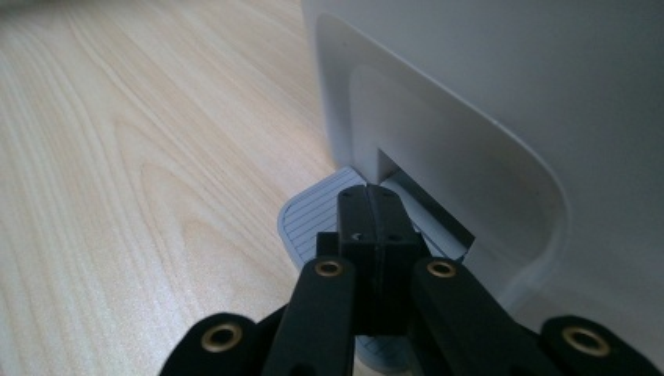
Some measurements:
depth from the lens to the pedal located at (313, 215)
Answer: around 105 mm
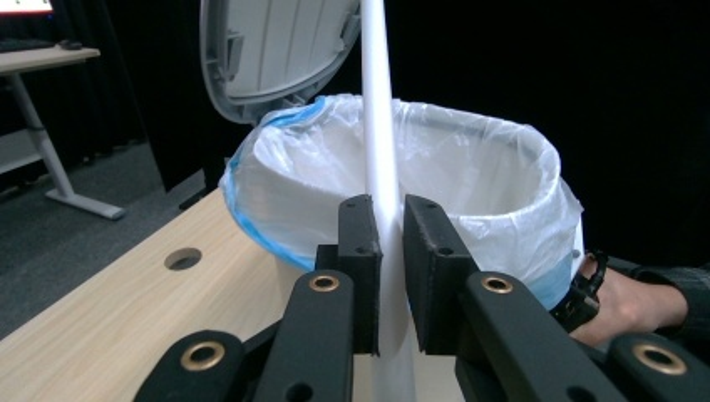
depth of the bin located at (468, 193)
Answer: around 326 mm
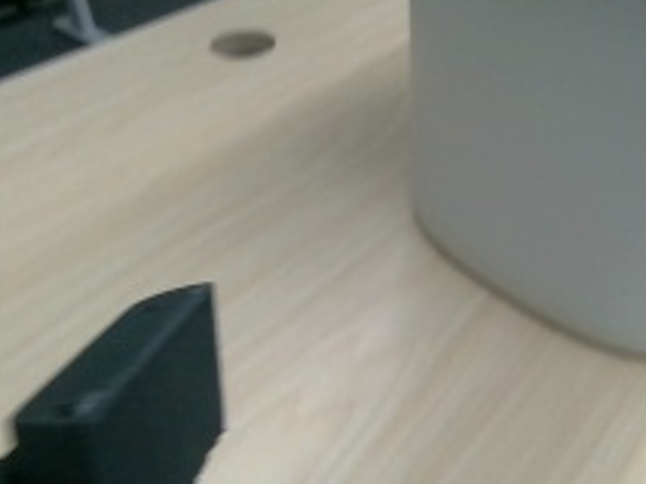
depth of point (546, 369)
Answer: around 270 mm
